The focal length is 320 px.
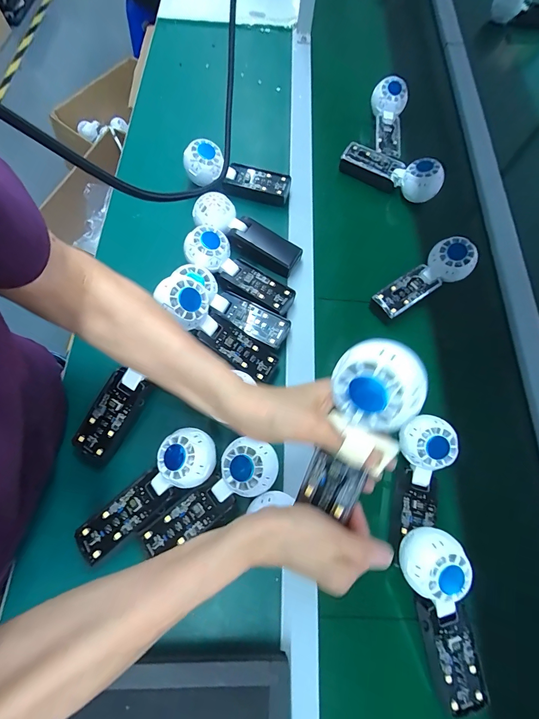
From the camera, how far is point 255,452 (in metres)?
0.345

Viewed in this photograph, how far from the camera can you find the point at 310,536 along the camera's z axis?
0.243 meters

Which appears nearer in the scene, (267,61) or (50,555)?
(50,555)

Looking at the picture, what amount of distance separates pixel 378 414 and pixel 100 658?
0.233 meters

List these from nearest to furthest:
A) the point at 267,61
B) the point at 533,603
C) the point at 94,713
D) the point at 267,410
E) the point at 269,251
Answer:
the point at 267,410
the point at 94,713
the point at 269,251
the point at 533,603
the point at 267,61

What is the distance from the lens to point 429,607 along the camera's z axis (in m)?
0.323

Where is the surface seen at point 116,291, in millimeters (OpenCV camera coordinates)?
(-131, -59, 276)

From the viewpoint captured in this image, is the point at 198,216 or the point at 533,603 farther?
the point at 533,603

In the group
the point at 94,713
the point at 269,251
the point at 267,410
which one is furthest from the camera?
the point at 269,251

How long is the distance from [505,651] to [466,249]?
75.7 centimetres

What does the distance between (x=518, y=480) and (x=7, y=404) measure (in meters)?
0.858

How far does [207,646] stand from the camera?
335 millimetres

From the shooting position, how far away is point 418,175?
0.515m

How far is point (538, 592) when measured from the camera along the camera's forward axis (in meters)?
0.640

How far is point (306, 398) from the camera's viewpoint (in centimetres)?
25.5

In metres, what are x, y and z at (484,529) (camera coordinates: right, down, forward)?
(0.491, 0.387, 0.736)

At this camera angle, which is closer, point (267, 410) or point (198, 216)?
point (267, 410)

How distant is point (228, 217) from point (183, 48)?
0.539m

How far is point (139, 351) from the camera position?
0.906 feet

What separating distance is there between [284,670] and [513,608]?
2.037 feet

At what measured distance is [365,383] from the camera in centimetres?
21.3

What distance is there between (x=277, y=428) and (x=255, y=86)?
0.777m

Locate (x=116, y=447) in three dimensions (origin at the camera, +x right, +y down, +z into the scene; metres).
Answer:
(-0.178, 0.102, 0.376)
